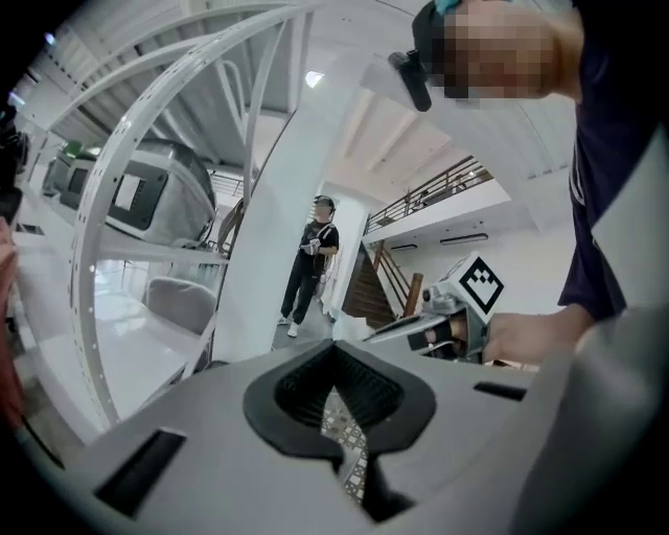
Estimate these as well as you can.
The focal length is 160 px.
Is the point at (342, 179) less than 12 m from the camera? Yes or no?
Yes.
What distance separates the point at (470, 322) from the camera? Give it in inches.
5.4 in.
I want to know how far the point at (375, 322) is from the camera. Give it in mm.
2958 mm.
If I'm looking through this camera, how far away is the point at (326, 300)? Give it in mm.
3235 mm.
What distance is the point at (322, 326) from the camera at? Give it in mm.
2456 mm.
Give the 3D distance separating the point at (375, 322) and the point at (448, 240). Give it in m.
2.568 m.
